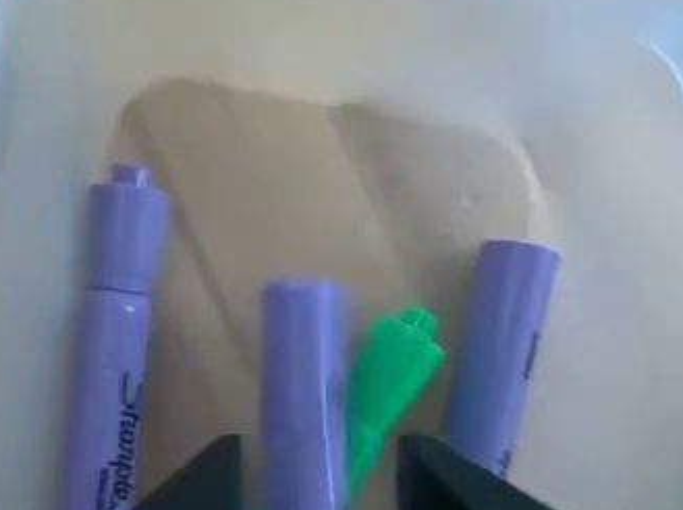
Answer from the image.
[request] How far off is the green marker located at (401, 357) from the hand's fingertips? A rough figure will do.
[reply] 5 centimetres
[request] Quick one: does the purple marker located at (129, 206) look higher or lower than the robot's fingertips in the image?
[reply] higher
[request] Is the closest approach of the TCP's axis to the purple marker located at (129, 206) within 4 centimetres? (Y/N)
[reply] N
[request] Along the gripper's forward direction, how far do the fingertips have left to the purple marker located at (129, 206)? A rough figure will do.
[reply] 5 centimetres
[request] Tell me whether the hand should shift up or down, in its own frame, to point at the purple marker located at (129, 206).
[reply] up
